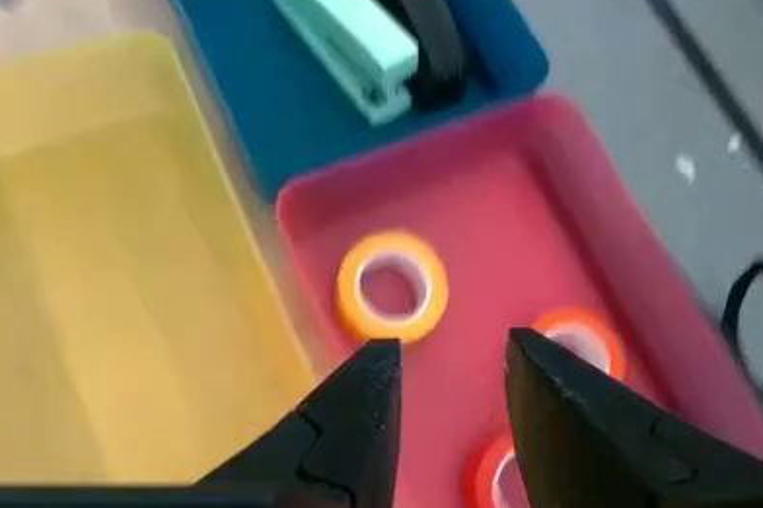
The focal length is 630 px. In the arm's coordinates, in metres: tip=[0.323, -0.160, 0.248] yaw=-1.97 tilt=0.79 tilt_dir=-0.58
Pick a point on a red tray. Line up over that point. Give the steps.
Red tray: pixel (602, 203)
Where the gripper would land: (324, 467)
Offset right in the image ~ 0.151 m
Offset up in the image ~ 0.145 m
Image right, in the arm's axes = (cos(yaw), sin(yaw)) = (cos(-1.97), sin(-1.97)) = (-0.389, -0.921)
Image up, in the arm's axes = (-sin(yaw), cos(yaw)) = (0.921, -0.389)
Move = offset right * image right + offset up * image up = 0.151 * (-0.389, -0.921) + 0.145 * (0.921, -0.389) = (0.075, -0.195) m
New position = tip + move = (0.323, -0.160) + (0.075, -0.195) = (0.398, -0.355) m
Length of the move = sqrt(0.075**2 + (-0.195)**2) = 0.209 m
Lined up before the move (within 0.02 m)? 0.209 >= 0.02, so no
